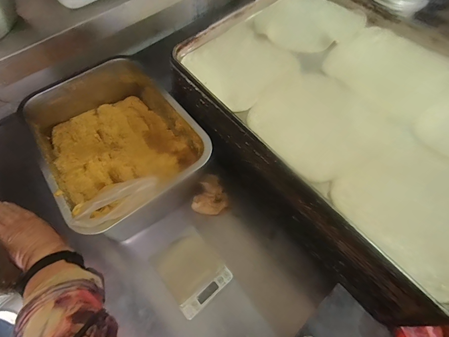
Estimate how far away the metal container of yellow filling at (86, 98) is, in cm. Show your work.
Opposite edges: (86, 70), (157, 221)
Physical size ≈ 33.9 cm
Apparent size = √((157 − 86)² + (221 − 70)²) = 167 px
Focal length ≈ 270 px
Depth = focal length × physical size ÷ apparent size = 270 × 33.9 ÷ 167 = 54.8 cm
